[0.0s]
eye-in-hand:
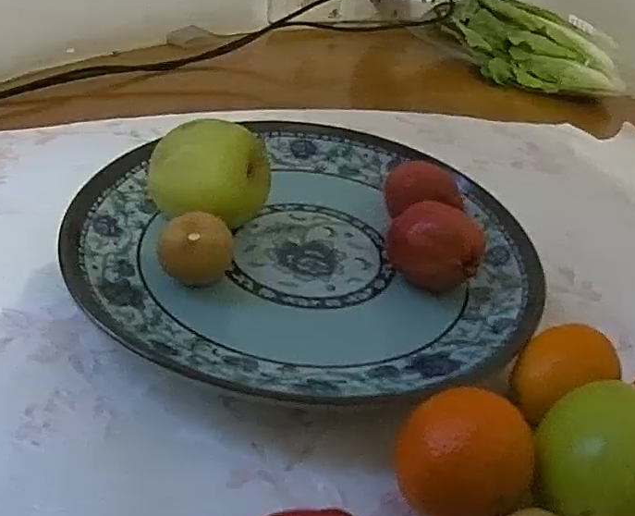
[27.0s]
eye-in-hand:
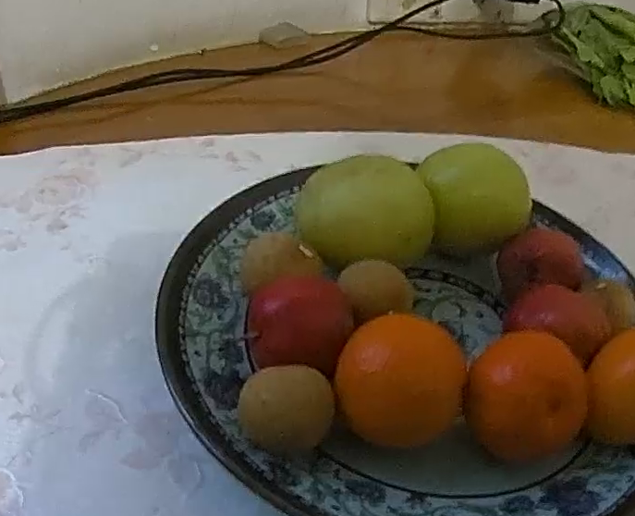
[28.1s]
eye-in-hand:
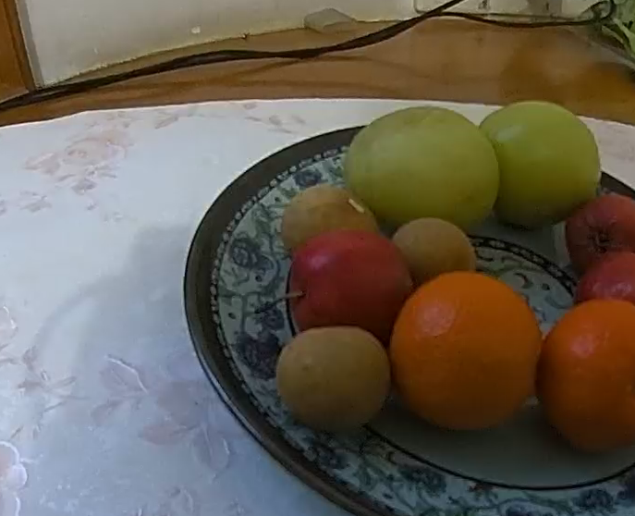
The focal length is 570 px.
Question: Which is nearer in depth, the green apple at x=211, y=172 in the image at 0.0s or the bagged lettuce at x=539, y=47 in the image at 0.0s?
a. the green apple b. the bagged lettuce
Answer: a

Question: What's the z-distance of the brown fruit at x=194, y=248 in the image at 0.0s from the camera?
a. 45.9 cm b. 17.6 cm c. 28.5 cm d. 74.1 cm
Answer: b

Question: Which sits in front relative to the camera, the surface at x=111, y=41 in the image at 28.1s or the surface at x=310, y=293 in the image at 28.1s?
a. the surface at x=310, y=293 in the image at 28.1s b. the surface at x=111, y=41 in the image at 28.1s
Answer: a

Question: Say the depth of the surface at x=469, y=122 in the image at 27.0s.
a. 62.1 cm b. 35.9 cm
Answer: b

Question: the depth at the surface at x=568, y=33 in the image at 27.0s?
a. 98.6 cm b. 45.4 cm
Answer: b

